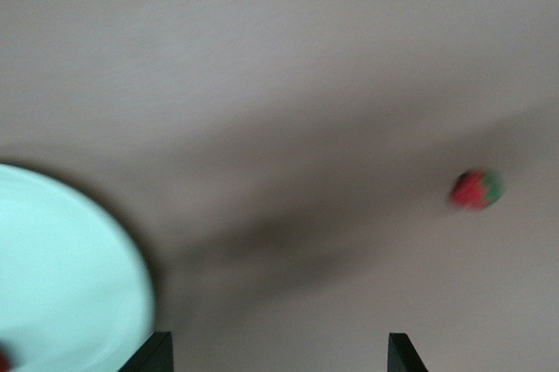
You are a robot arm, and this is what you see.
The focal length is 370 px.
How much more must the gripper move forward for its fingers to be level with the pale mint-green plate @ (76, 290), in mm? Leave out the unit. 103
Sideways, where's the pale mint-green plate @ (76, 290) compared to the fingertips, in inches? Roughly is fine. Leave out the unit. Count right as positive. -6
